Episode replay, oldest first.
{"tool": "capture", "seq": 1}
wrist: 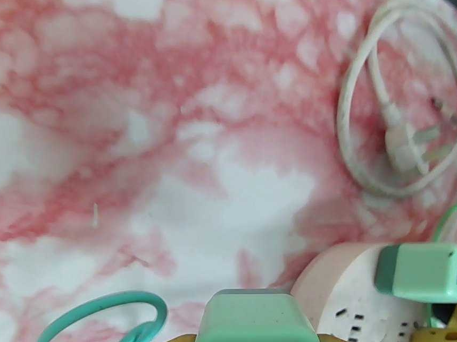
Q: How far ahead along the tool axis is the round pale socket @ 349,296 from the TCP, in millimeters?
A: ~56 millimeters.
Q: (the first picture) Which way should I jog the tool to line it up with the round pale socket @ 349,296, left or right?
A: Right.
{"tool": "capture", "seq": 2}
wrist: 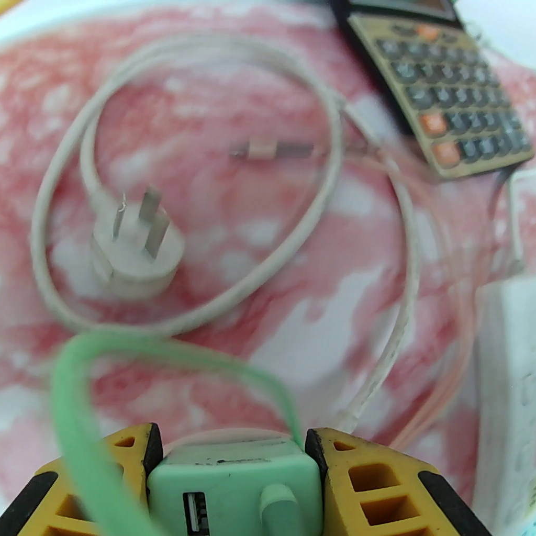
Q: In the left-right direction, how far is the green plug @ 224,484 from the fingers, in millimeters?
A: Right by 2 millimeters.
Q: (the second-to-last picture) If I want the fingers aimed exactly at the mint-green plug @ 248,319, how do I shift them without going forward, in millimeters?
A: Right by 4 millimeters, then up by 23 millimeters.
